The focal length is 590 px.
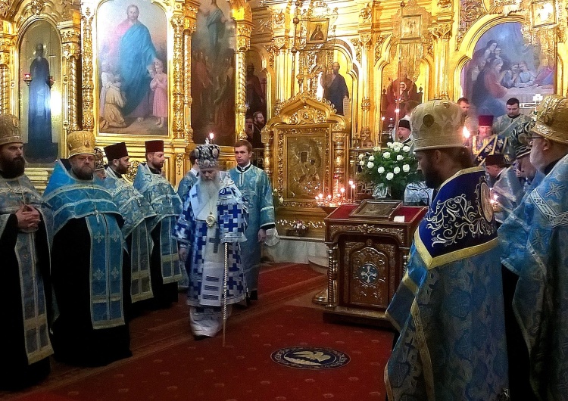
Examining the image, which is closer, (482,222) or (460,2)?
(482,222)

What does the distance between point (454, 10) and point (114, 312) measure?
27.0 ft

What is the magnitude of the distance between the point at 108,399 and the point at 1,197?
1661 mm

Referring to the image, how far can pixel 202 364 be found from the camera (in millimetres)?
4922

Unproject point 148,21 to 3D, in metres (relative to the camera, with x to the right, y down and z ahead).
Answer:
(-2.40, -3.17, 10.41)

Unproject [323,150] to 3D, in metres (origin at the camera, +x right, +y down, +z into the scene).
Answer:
(0.73, -0.93, 11.00)

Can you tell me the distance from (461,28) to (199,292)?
728 centimetres

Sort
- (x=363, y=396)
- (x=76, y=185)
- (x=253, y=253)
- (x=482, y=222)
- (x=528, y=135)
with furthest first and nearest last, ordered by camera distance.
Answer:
1. (x=253, y=253)
2. (x=76, y=185)
3. (x=363, y=396)
4. (x=528, y=135)
5. (x=482, y=222)

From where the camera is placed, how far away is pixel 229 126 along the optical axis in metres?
11.8

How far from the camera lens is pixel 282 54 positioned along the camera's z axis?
39.7ft

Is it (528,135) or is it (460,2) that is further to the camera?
(460,2)

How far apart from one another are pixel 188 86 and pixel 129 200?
4553 mm

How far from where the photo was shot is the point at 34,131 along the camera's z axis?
37.5ft

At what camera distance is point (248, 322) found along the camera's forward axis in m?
6.34

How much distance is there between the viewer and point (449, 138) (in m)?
2.60

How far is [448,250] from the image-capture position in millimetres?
2457

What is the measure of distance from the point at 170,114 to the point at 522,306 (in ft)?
27.9

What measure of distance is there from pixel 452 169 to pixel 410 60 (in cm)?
813

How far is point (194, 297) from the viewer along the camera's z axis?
5.77 meters

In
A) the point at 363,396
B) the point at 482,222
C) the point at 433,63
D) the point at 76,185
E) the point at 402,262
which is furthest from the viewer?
the point at 433,63

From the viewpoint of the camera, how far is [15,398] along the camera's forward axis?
4.14 meters

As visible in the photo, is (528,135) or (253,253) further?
(253,253)

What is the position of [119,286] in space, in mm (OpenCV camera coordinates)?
(-1434, 748, 5125)
